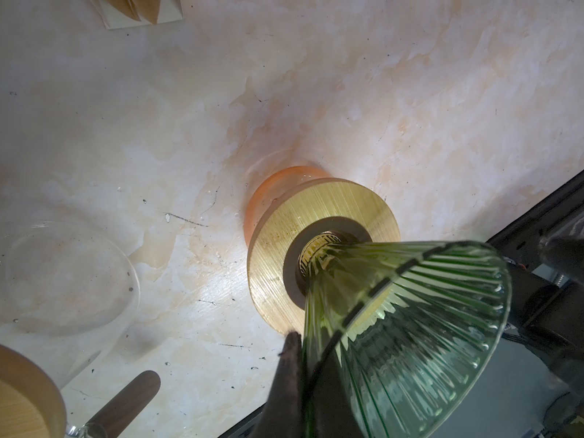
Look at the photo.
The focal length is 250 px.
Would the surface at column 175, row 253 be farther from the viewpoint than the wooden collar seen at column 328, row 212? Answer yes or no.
Yes.

